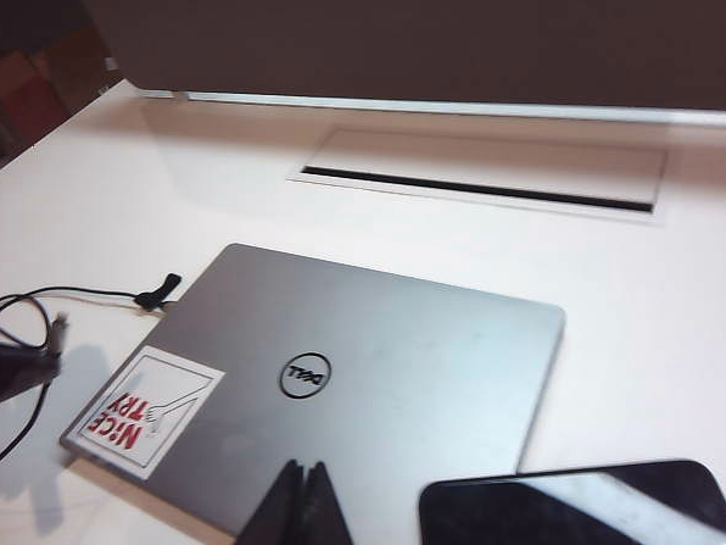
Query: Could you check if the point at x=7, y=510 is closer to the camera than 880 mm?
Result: yep
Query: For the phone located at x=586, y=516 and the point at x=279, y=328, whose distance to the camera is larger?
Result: the point at x=279, y=328
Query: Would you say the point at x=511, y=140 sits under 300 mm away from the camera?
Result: nope
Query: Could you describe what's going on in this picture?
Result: A silver Dell computer with a sticker on it lies on a white desk, with a shiny black device beside it at the lower right. A black cable trails off to the left, and a long slotted panel is set into the desktop near a dark partition at the back. The tips of a dark gripper poke in at the bottom.
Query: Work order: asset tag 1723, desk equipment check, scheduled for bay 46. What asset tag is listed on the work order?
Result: The asset tag listed is 1723.
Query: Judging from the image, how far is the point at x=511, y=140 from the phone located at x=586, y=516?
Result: ~404 mm
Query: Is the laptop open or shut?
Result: The laptop is shut, with its lid facing up.
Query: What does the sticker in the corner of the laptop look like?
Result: It is a white square with a thin dark border, the red words "NICE TRY" and a line drawing of a hand and arm.
